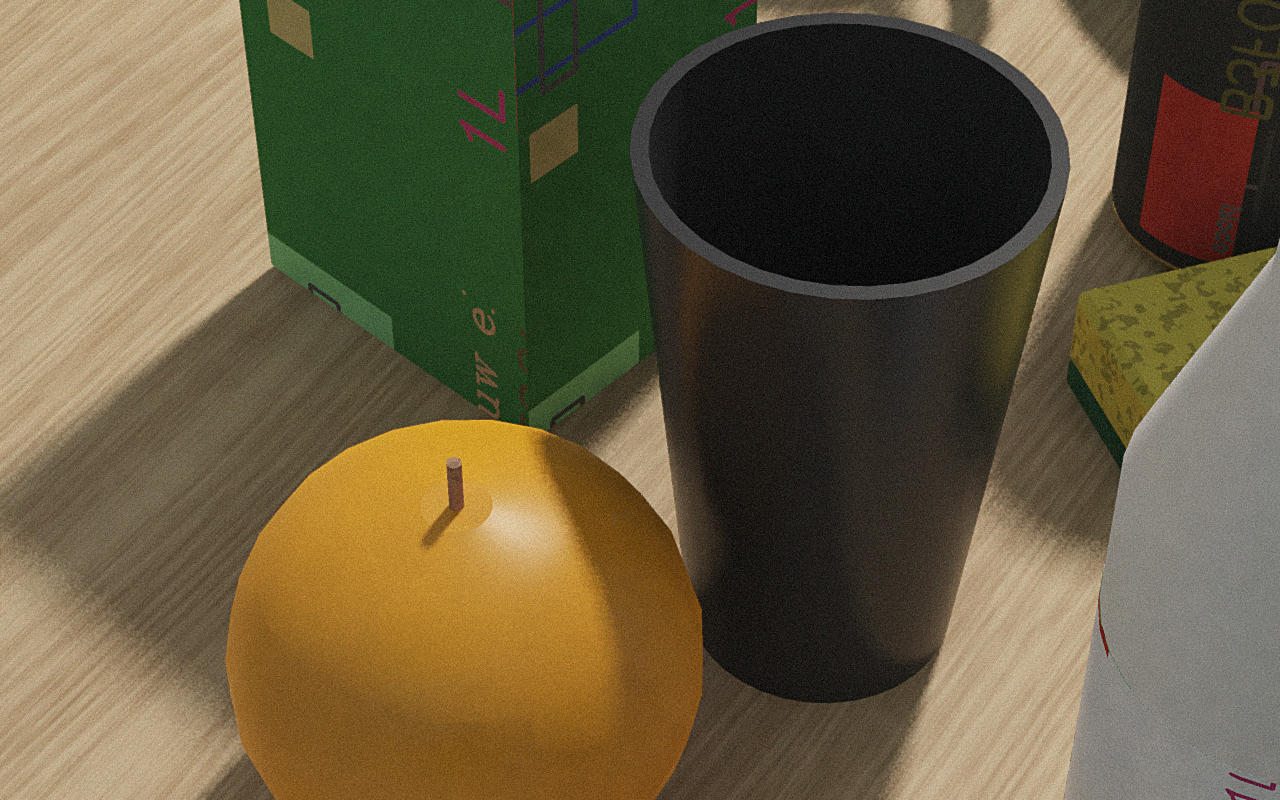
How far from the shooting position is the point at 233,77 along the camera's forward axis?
2.181ft

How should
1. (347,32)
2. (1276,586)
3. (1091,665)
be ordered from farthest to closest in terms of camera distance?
(347,32) > (1091,665) > (1276,586)

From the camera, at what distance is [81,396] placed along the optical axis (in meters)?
0.592

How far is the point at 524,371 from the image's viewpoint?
56.8cm

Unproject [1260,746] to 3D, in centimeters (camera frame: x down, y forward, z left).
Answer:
(4.5, 37.7, -8.1)

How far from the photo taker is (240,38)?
675 millimetres

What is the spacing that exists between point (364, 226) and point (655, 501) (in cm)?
8.1

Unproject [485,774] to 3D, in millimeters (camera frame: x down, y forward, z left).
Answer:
(59, 459, 25)

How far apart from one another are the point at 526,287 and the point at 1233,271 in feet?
0.473

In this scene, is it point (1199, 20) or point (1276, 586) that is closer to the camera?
point (1276, 586)

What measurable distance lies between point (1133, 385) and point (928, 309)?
12.0 cm

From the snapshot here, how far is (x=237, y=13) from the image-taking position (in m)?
0.681

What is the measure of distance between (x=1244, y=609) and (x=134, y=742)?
0.784 ft

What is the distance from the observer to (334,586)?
0.465 metres

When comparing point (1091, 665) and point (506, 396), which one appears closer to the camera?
point (1091, 665)

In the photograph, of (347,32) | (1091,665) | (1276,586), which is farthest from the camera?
(347,32)

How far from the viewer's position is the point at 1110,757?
40.5cm

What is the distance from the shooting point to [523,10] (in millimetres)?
506

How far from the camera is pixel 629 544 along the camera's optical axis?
0.476 metres

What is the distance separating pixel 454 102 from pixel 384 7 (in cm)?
2.2

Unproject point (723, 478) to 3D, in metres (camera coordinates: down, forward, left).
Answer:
(0.013, 0.495, -0.014)

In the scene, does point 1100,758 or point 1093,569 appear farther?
point 1093,569

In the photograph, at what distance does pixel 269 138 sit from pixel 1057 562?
0.592ft
